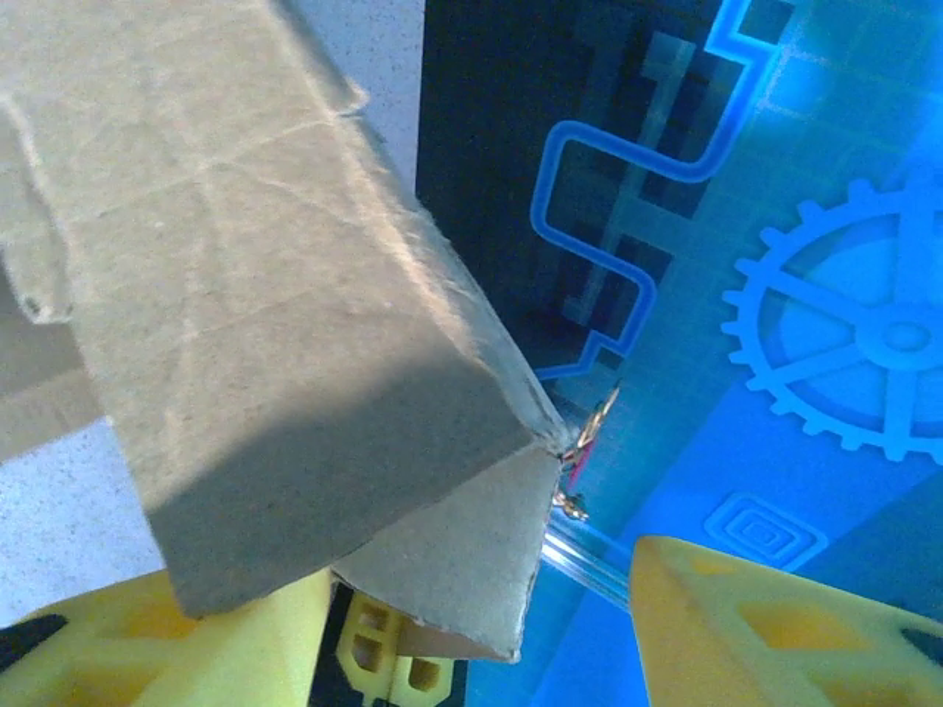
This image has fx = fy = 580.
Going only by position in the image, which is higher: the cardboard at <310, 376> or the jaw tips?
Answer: the cardboard at <310, 376>
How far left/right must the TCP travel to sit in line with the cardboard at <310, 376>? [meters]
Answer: 0.023 meters to the left
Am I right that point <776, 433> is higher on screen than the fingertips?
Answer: yes
